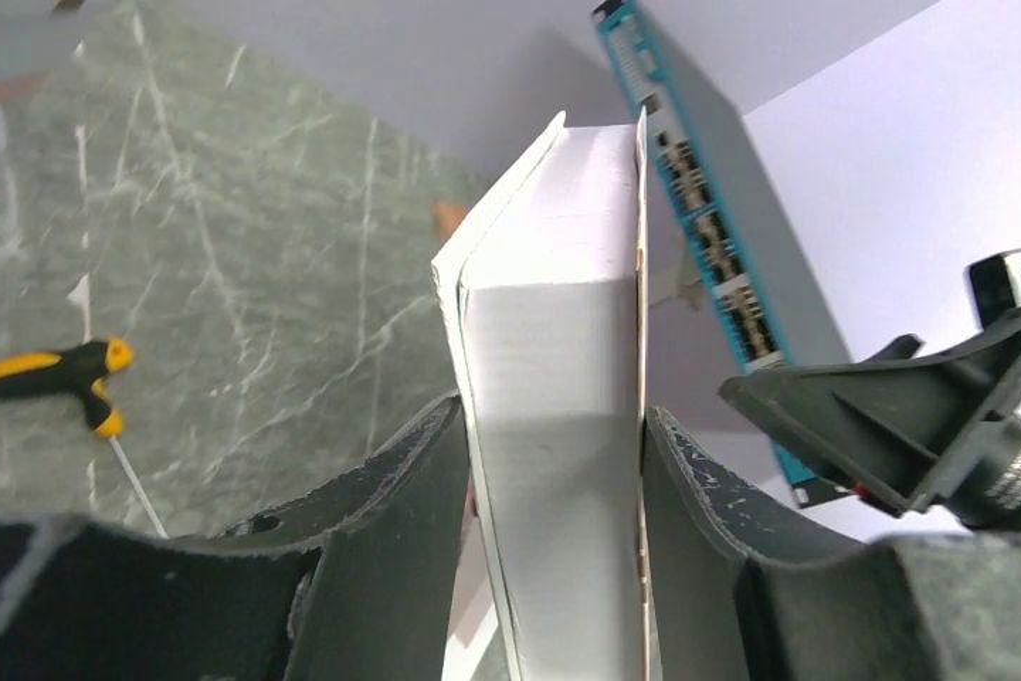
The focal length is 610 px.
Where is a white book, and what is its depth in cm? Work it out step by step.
Pixel: (539, 266)
Endpoints: (462, 397), (644, 397)
Span in the image = 644 - 462 = 182 px
True span: about 4.0 cm
Distance = focal length * true span / span in the image = 610 * 4.0 / 182 = 13.4 cm
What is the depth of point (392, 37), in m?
0.594
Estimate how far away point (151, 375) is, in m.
0.372
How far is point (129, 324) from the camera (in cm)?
37.4
